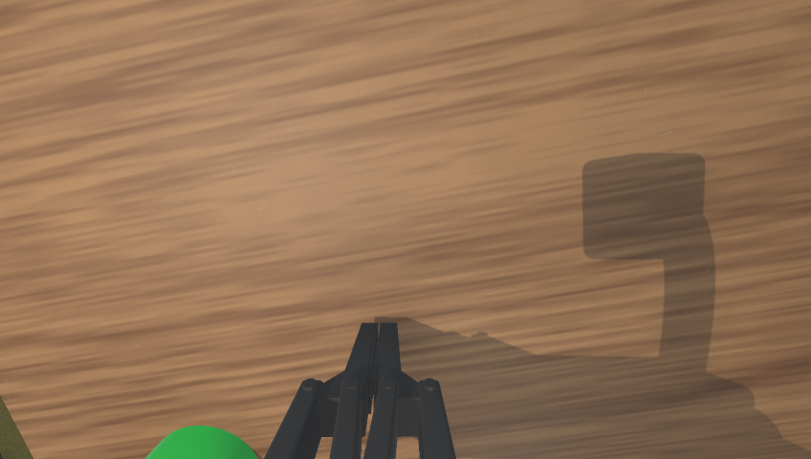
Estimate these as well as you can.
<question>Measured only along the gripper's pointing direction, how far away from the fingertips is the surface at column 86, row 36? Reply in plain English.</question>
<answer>The fingertips would draw level with the surface at column 86, row 36 after a forward move of 18 mm.</answer>
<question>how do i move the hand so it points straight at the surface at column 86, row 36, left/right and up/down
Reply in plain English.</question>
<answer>To aim the arm at the surface at column 86, row 36, jog it 135 mm left and 147 mm up.</answer>
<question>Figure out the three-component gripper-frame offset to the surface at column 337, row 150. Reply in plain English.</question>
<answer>To land the fingertips on the surface at column 337, row 150, translate the gripper 20 mm left, 95 mm up and 13 mm forward.</answer>
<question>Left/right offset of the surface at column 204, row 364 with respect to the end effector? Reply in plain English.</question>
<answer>Measured sideways from the fingers, the position of the surface at column 204, row 364 is 104 mm left.</answer>
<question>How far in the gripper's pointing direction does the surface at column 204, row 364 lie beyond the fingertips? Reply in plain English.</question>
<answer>Along where the gripper points, the separation between its tips and the surface at column 204, row 364 is 14 mm.</answer>
